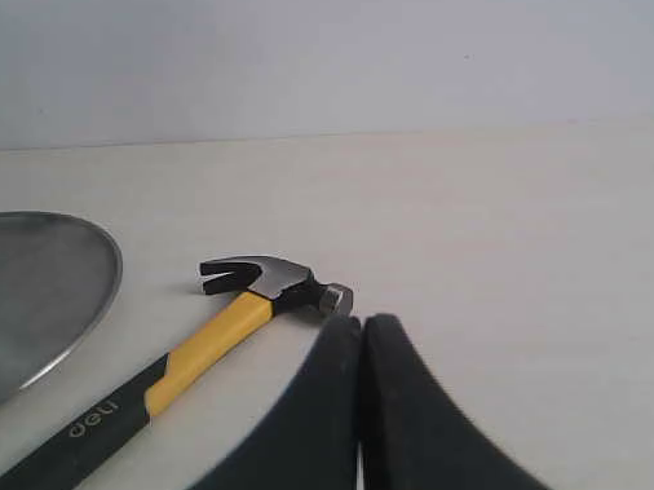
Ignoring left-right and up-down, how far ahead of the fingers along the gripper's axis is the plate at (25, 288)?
31.3cm.

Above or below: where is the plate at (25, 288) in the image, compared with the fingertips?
Above.

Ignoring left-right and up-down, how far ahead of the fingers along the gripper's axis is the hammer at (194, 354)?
21.8cm.

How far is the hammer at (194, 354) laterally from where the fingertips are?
9.6cm left.

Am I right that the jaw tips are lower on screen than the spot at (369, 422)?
No.

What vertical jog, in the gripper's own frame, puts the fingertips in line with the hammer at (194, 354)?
15.2cm down.

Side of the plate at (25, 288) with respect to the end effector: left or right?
Left.

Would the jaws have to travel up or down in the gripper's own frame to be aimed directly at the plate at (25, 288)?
Down.

